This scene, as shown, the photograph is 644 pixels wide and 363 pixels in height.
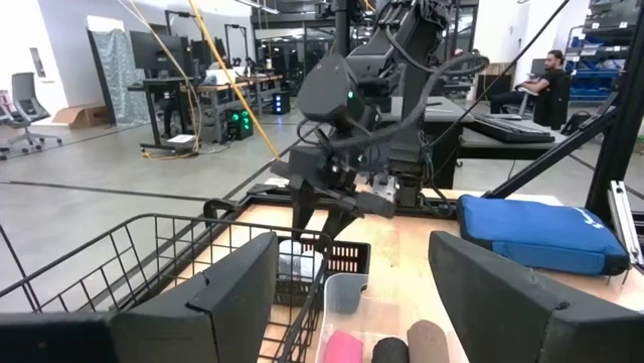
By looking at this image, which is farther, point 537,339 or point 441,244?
point 441,244

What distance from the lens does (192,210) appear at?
104.06 inches

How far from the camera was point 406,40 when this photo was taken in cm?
48.5

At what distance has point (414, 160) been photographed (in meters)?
0.663

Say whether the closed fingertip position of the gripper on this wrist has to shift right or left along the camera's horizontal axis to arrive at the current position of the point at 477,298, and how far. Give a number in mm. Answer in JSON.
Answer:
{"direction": "right", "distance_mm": 27}

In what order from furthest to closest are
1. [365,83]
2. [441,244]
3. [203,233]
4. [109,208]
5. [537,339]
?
1. [109,208]
2. [203,233]
3. [365,83]
4. [441,244]
5. [537,339]

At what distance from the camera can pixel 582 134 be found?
60.0 cm

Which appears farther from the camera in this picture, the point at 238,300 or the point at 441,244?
the point at 441,244

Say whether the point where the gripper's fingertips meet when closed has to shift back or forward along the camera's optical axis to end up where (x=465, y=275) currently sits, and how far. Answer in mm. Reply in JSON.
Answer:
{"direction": "back", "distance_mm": 25}

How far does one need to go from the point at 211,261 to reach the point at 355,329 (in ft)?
0.901

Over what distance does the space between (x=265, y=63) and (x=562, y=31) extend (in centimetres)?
445.3

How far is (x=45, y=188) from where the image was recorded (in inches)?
122.94

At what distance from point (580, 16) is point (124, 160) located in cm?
629.6

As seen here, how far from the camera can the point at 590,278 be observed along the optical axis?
50.0 centimetres

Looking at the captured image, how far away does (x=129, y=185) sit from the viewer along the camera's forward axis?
317.9cm

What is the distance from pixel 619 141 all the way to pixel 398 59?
46.3 cm

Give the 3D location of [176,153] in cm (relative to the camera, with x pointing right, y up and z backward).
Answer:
(-188.2, 39.7, -412.6)

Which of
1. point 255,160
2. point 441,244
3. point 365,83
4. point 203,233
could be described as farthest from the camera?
point 255,160

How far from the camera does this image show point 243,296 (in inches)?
2.84

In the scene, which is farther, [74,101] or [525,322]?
[74,101]

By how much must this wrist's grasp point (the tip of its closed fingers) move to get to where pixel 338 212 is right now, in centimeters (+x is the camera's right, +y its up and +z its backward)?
(0.8, -1.6, -31.2)

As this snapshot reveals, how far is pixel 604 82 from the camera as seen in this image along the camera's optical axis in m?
4.618

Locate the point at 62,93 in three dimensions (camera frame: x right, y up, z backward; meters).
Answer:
(-3.875, 1.356, -4.765)

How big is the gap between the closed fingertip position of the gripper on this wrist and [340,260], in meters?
0.411

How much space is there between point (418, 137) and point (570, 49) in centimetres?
547.9

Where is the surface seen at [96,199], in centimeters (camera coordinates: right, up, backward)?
(-202.9, -12.5, -286.3)

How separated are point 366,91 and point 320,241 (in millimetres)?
205
